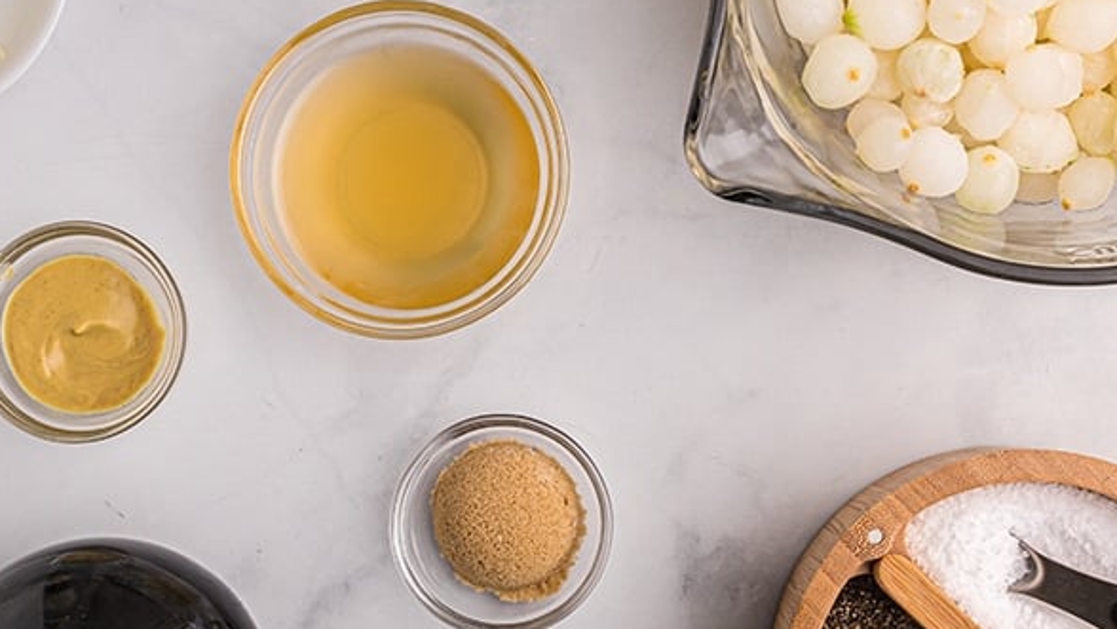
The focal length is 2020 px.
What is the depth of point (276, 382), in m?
0.535
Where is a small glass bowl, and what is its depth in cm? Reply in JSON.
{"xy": [285, 103], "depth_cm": 53.1}
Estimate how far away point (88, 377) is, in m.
0.523
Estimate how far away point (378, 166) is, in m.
0.532
